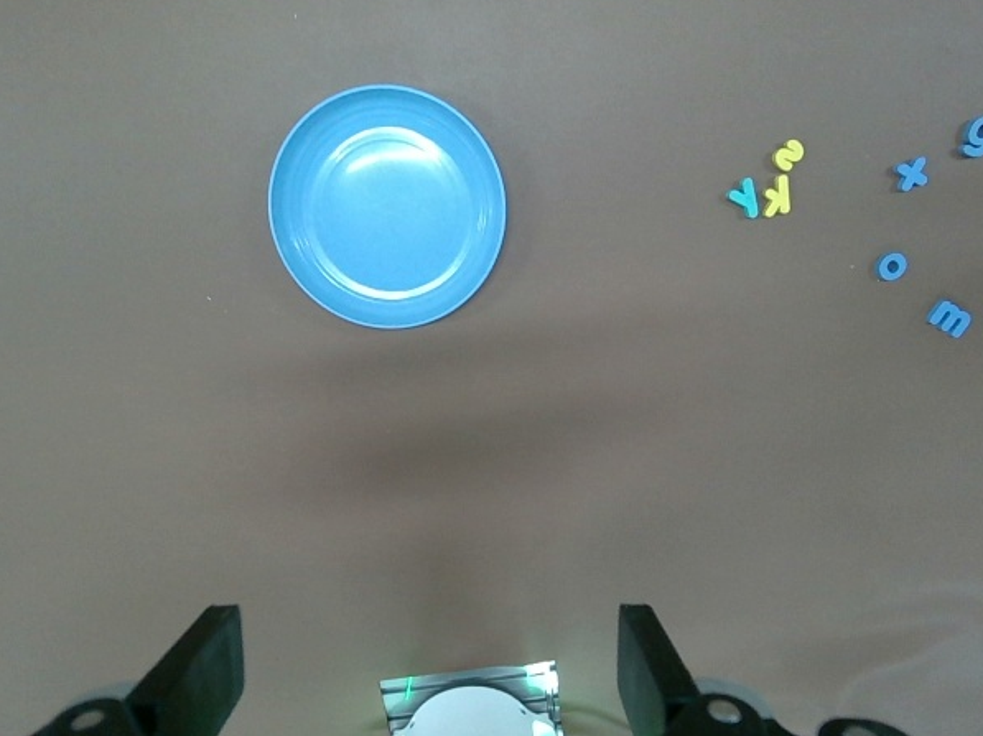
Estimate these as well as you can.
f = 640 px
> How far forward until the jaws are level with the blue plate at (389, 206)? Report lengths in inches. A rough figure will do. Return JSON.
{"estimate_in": 16}
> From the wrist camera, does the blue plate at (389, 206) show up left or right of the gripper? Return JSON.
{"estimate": "left"}
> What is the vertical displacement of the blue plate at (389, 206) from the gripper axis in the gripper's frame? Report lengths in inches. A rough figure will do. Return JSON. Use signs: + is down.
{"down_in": -7}
